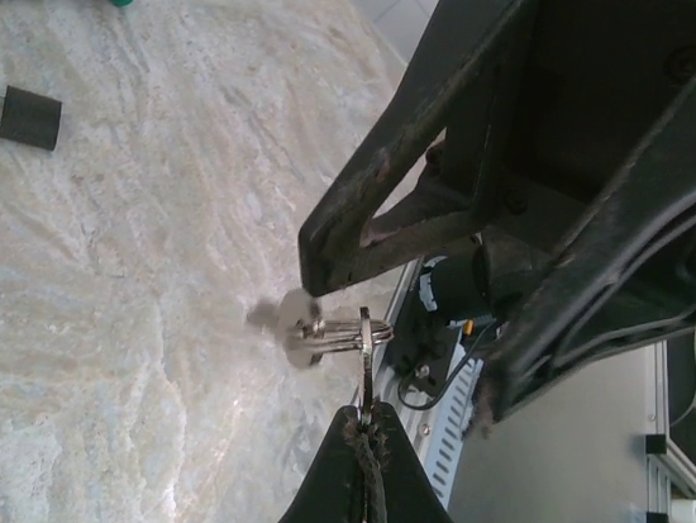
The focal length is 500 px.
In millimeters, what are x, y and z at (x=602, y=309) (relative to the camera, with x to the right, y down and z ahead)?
(49, 9, 93)

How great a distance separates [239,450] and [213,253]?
13.3 centimetres

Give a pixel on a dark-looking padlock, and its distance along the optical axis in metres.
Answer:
[27,117], 0.288 metres

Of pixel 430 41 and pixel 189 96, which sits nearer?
pixel 430 41

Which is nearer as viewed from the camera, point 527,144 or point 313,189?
point 527,144

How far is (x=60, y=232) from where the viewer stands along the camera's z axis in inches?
11.50

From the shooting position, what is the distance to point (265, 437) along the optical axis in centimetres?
33.7

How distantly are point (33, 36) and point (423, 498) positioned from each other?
370mm

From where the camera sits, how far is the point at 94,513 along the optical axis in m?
0.263

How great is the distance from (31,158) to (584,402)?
2.096 ft

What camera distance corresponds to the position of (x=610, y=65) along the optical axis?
101mm

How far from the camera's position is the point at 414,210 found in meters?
0.115

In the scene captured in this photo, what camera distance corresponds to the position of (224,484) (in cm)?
31.1

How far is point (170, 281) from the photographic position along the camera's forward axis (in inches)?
12.83

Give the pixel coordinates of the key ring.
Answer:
(367, 372)

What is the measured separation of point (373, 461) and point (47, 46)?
0.356 metres

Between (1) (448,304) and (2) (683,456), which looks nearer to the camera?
(1) (448,304)

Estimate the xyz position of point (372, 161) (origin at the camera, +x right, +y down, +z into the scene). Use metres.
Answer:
(0.004, -0.017, 0.084)

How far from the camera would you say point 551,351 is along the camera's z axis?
0.069 metres
